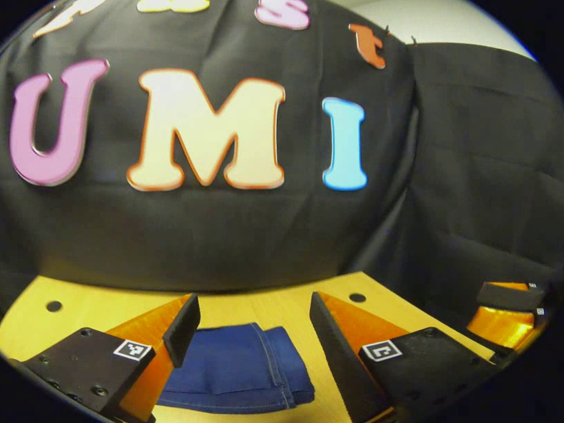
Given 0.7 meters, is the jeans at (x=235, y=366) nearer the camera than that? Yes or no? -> Yes
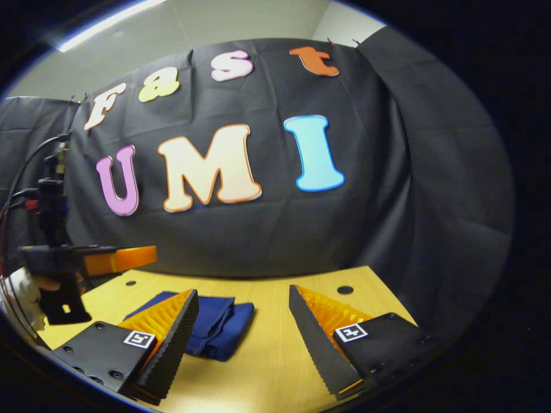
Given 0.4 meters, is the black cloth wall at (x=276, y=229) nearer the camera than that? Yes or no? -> No
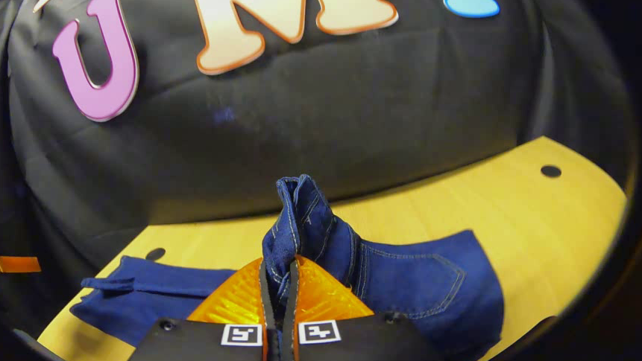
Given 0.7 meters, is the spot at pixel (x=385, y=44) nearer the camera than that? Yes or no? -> Yes
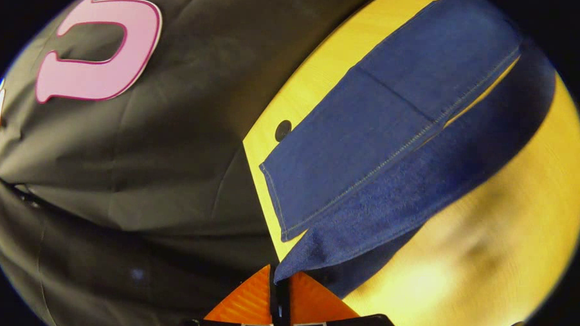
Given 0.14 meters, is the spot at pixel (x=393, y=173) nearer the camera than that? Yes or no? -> No
